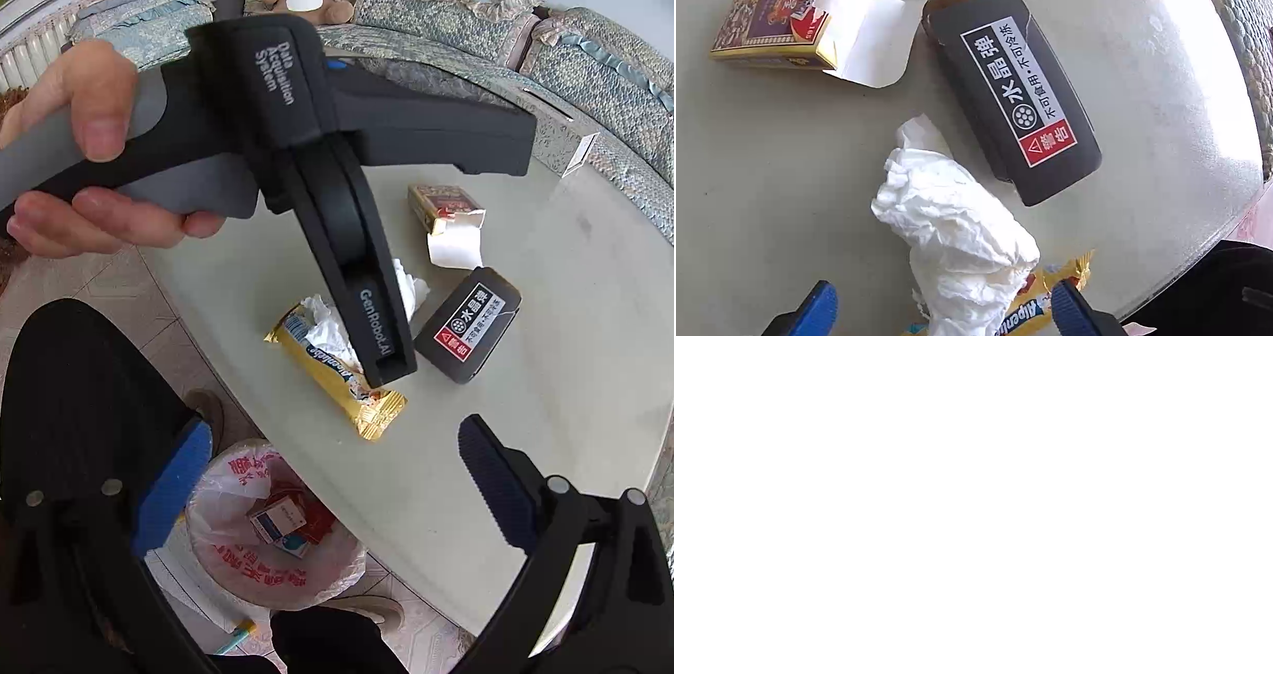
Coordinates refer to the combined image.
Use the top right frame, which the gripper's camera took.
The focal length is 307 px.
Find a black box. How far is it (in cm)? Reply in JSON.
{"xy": [1012, 95], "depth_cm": 12.7}
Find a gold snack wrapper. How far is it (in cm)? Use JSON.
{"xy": [1017, 314], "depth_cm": 13.7}
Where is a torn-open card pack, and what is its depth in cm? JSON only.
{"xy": [773, 14], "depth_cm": 10.5}
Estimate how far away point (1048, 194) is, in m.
0.133
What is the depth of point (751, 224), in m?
0.146
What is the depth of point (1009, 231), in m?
0.124
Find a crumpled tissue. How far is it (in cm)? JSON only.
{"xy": [957, 234], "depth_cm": 11.3}
